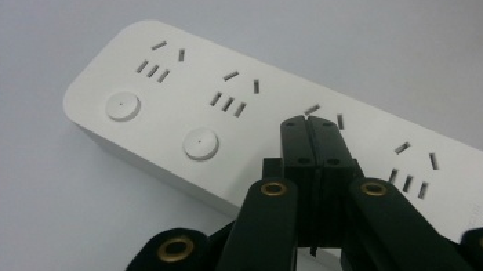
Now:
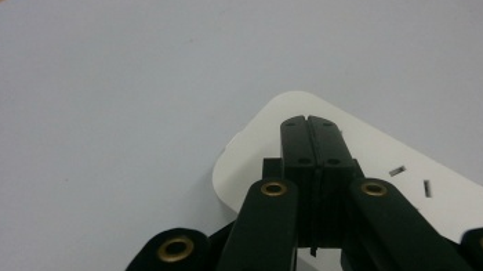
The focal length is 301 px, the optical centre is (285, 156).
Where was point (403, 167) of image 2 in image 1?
[237, 73]
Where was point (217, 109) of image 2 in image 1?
[94, 56]
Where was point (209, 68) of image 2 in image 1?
[85, 19]
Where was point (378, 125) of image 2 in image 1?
[245, 50]
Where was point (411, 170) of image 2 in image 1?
[244, 74]
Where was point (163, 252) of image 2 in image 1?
on the gripper
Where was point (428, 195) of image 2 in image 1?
[257, 92]
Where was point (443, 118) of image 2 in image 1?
[306, 36]
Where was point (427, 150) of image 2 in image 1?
[288, 65]
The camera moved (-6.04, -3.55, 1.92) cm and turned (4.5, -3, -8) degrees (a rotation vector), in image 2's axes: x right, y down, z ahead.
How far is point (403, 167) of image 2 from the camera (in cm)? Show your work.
In image 1: (237, 73)
Lens distortion: small
With the camera's turn undone = (237, 73) rotated by (-4.5, 3, 8) degrees = (264, 94)
Disparity in x = 264 - 403 = -139 px
Pixels from centre = 264 - 285 = -21 px
Depth = (focal length · move right - pixels from centre · move ahead) / disparity = (301 · (-6.04) - (-21) · 1.92) / (-139) = (-1818.04 - (-40.32)) / (-139) = -1777.72 / (-139) = 12.8 cm
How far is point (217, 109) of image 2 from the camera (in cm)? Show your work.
In image 1: (94, 56)
Lens distortion: small
With the camera's turn undone = (94, 56) rotated by (-4.5, 3, 8) degrees = (133, 61)
Disparity in x = 133 - 217 = -84 px
Pixels from centre = 133 - 285 = -152 px
Depth = (focal length · move right - pixels from centre · move ahead) / disparity = (301 · (-6.04) - (-152) · 1.92) / (-84) = (-1818.04 - (-291.84)) / (-84) = -1526.2 / (-84) = 18.2 cm
